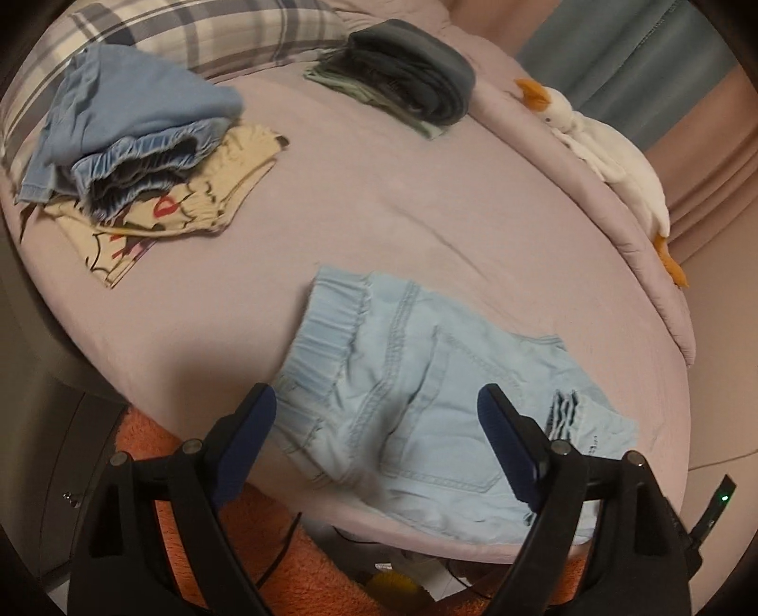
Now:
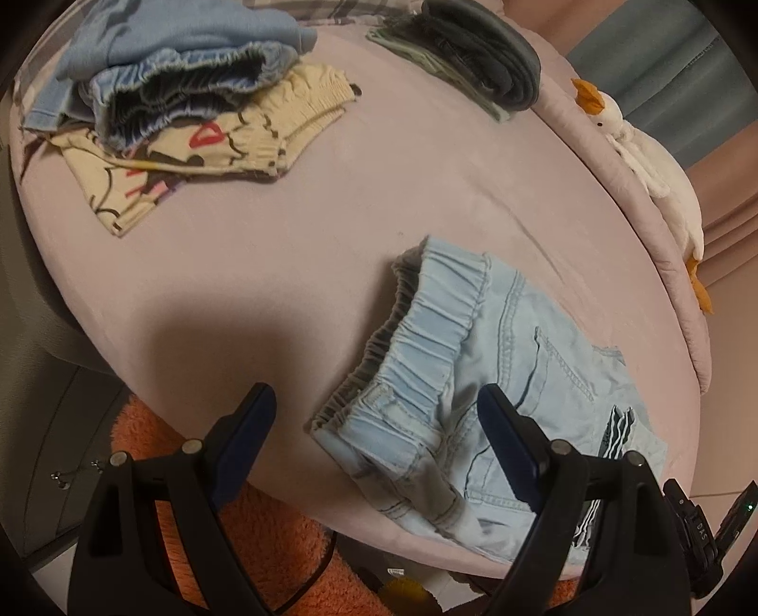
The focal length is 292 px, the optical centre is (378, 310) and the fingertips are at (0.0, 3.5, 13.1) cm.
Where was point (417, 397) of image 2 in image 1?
[314, 385]
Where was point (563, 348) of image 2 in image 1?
[473, 341]
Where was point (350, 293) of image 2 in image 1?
[277, 315]
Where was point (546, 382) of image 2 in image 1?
[447, 372]
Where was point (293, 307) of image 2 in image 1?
[236, 330]
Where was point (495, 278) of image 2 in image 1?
[381, 291]
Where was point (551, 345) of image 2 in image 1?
[455, 340]
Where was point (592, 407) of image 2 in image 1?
[518, 392]
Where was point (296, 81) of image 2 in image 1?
[230, 145]
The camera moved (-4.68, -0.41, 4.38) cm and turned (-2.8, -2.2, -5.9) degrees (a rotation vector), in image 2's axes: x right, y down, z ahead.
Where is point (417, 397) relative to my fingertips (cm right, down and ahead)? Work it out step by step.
Match in image 1: (314, 385)
Lens distortion: small
Corrected for the turn = (314, 385) rotated by (2.8, 2.2, 5.9) degrees = (320, 363)
Parallax in x = 320 − 417 = -97 px
Pixels from centre = 320 − 378 = -58 px
Depth = (focal length × move right − pixels from centre × move ahead) ÷ parallax = (292 × (-4.68) − (-58) × 4.38) ÷ (-97) = (-1366.56 − (-254.04)) ÷ (-97) = -1112.52 ÷ (-97) = 11.5 cm
Right of the camera ≈ 1.6 cm
Down from the camera ≈ 3.6 cm
From the fingertips = (right, down, depth) − fingertips = (1.6, 3.6, 11.5) − (0.0, 3.5, 13.1) = (1.6, 0.1, -1.6) cm
Is that point where the fingertips would close? yes
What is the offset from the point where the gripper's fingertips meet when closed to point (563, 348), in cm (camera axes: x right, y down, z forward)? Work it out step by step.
Match in image 1: (473, 341)
Lens distortion: too large to triangulate
Depth by eye ≈ 15.9 cm
Right of the camera ≈ 11.8 cm
Down from the camera ≈ 2.4 cm
From the fingertips = (right, down, depth) − fingertips = (11.8, 2.4, 15.9) − (0.0, 3.5, 13.1) = (11.8, -1.1, 2.8) cm
Is that point where the fingertips would close? no
